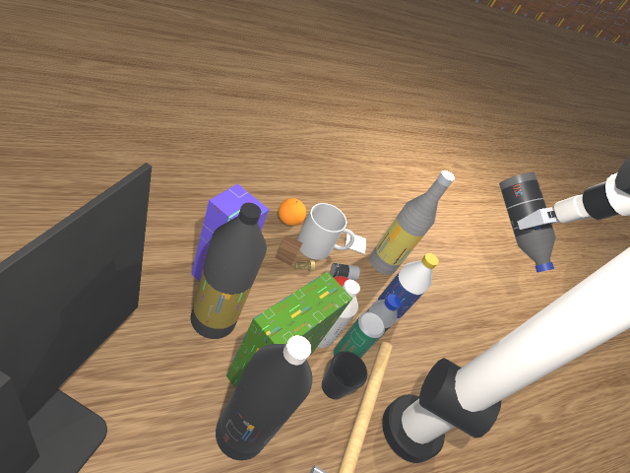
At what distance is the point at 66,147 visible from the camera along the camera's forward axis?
1002 mm

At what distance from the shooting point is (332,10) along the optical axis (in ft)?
6.897

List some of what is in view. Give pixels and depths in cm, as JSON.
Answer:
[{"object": "mug", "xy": [320, 237], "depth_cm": 98.5}, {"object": "cup", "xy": [346, 373], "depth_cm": 84.6}]

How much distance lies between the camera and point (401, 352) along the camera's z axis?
952 mm

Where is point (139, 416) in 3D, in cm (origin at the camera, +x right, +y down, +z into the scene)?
(-27.9, 28.5, 69.9)

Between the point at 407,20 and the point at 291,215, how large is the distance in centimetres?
183.4

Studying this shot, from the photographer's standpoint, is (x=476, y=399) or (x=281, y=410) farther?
(x=476, y=399)

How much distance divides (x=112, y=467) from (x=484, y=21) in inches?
125.74

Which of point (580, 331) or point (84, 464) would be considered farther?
point (84, 464)

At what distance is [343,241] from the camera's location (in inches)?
43.71

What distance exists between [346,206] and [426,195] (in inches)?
12.08

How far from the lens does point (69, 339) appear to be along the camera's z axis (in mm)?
560

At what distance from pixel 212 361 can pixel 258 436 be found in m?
0.214

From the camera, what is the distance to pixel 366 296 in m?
1.021

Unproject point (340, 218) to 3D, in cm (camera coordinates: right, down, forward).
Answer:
(5.9, -4.3, 103.0)

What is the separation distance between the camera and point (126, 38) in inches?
53.64

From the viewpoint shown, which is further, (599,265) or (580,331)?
(599,265)

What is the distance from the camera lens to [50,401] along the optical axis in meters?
0.662
